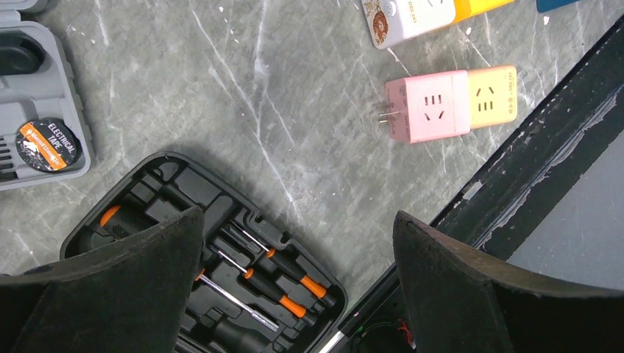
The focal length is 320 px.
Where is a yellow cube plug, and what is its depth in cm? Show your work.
Location: (492, 81)
Edges: (492, 66), (494, 124)
Size in the image = √((494 − 492)² + (124 − 66)²) = 58 px
True size ≈ 5.5 cm
Depth = focal length × true size / size in the image = 320 × 5.5 / 58 = 30.3 cm
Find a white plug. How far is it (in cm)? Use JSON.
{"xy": [399, 18], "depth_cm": 26.7}
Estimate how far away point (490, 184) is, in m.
0.394
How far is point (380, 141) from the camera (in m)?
0.348
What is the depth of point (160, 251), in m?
0.105
